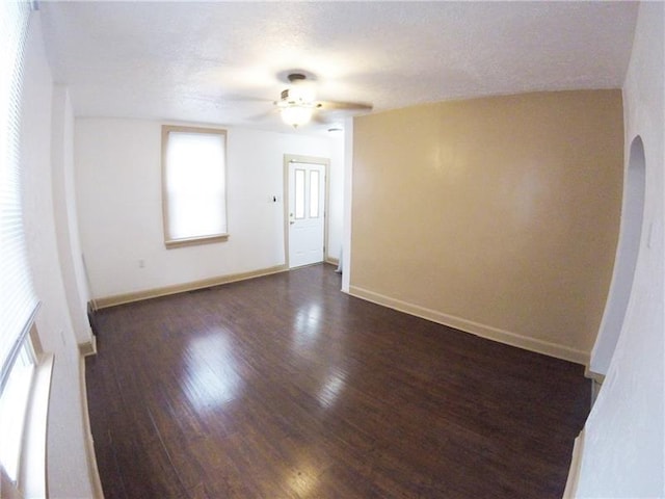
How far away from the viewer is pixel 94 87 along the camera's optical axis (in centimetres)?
269

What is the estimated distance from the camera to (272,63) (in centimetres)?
217

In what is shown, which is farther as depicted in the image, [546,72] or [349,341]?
[349,341]

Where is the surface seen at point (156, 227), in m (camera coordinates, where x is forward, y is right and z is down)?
(4.36, -2.47, -0.31)

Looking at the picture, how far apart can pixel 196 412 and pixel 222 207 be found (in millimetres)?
3352

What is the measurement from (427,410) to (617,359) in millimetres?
1231

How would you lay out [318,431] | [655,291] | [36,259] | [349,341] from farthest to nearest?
1. [349,341]
2. [318,431]
3. [36,259]
4. [655,291]

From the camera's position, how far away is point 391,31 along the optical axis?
170 centimetres

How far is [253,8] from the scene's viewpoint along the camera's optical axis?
1494 mm

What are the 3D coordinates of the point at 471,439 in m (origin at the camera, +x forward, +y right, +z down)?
(1.99, 0.89, 1.21)

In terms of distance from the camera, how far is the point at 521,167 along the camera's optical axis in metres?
2.96

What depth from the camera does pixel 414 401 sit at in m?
2.33

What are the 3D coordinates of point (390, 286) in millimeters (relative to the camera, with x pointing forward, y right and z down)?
(4156, 771, 493)

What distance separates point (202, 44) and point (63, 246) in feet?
6.83

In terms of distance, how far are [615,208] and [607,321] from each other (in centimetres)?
94

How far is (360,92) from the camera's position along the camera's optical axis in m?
2.87

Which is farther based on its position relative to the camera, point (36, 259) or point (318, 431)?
point (318, 431)

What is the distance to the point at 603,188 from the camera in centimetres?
261

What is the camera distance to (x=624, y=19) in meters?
1.53

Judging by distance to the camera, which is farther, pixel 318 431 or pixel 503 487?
pixel 318 431

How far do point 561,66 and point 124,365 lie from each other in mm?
4171

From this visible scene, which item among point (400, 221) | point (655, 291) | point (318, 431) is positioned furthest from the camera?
point (400, 221)

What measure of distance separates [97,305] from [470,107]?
4.99m
